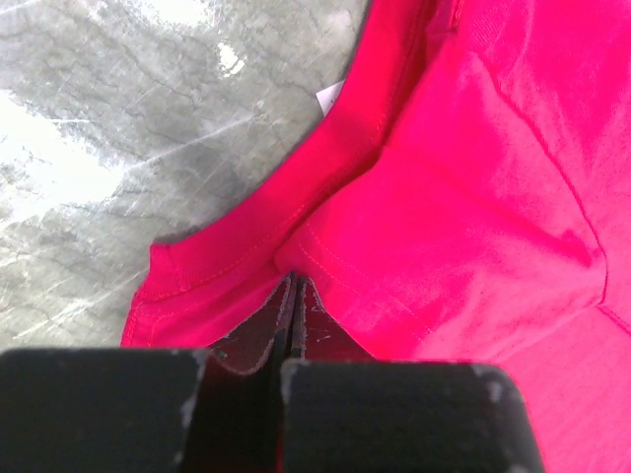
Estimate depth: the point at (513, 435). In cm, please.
2.9 cm
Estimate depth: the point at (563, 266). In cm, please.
19.8 cm
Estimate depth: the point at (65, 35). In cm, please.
11.0 cm
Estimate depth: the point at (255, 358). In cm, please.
7.3 cm
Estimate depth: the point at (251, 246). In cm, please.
15.2 cm
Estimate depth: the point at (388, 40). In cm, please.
13.5 cm
